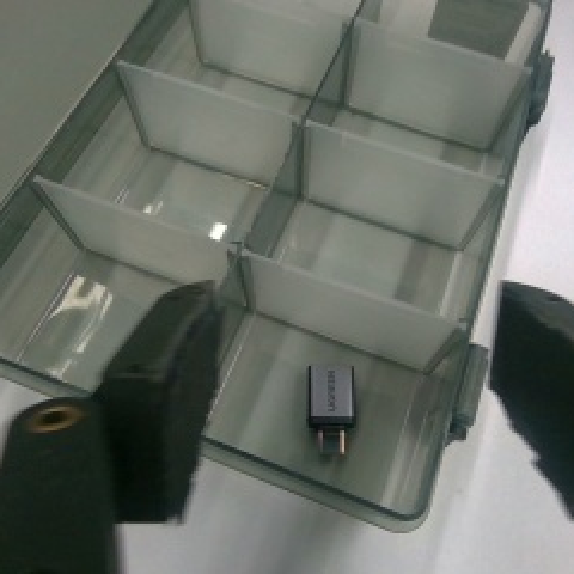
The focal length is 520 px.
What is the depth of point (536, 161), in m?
0.211
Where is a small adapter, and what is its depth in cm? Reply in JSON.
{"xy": [331, 376], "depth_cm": 16.2}
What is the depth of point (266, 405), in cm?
16.3
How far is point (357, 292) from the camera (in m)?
0.136
